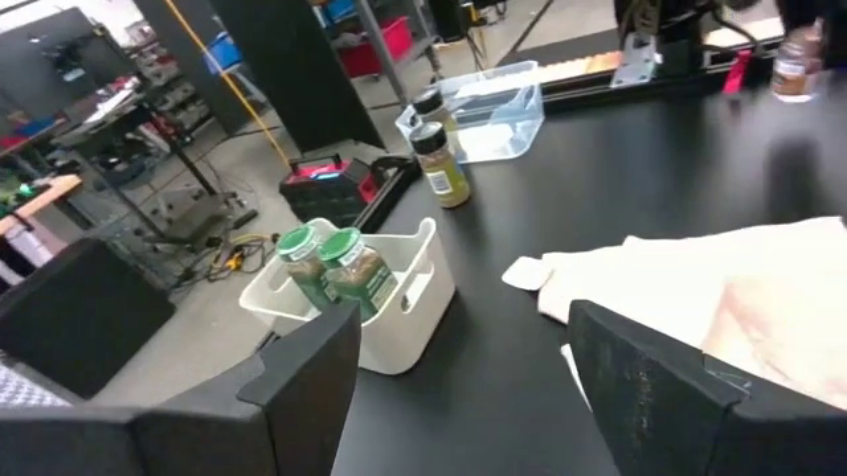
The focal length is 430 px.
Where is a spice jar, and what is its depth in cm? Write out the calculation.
Pixel: (428, 138)
Edges: (422, 124), (457, 204)
Apparent size = √((457 − 422)² + (204 − 124)²) = 87 px
Actual size ≈ 11.0 cm
Depth = focal length × actual size ÷ apparent size = 430 × 11.0 ÷ 87 = 54.4 cm
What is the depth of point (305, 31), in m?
2.581
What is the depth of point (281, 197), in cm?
313.1
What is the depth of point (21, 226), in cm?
215.4
